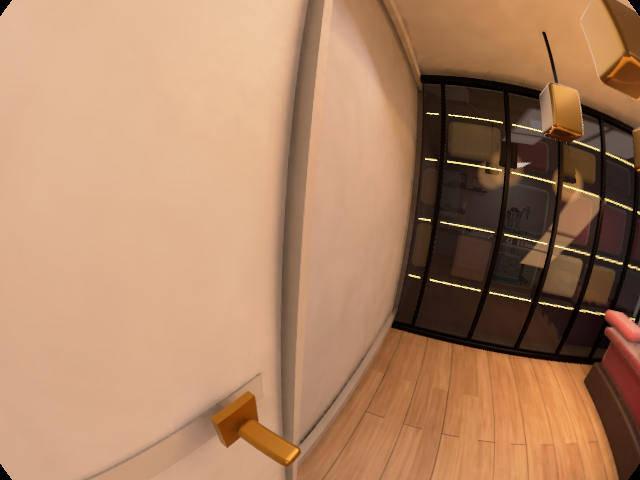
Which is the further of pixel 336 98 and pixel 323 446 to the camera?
pixel 323 446

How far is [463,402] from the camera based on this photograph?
125.1 cm

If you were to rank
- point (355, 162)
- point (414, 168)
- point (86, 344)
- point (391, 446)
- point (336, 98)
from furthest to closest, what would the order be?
point (414, 168) → point (391, 446) → point (355, 162) → point (336, 98) → point (86, 344)

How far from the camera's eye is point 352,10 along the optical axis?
62.8cm

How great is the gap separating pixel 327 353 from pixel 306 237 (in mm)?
807

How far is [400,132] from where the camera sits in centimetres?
150.8

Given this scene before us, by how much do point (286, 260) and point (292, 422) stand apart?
1.550 feet

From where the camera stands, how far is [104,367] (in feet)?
0.499

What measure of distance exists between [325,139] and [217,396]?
690mm

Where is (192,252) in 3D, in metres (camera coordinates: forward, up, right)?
(0.255, -0.015, -0.154)

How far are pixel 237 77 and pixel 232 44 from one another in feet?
0.167

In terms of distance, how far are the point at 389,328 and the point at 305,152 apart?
2.328 m

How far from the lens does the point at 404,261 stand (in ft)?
8.178

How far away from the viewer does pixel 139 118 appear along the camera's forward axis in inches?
6.33

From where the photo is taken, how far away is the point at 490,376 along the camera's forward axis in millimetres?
1465

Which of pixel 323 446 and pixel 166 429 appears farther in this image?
pixel 323 446

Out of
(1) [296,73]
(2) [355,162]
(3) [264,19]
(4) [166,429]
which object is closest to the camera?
(4) [166,429]

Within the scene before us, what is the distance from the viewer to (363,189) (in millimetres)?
1007

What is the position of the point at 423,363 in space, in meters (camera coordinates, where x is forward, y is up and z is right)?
(1.765, -1.105, 0.926)

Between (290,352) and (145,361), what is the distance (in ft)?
0.997

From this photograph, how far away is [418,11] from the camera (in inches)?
38.61

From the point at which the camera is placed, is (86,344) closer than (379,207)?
Yes

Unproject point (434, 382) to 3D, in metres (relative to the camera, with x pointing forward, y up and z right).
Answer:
(1.516, -1.162, 0.934)
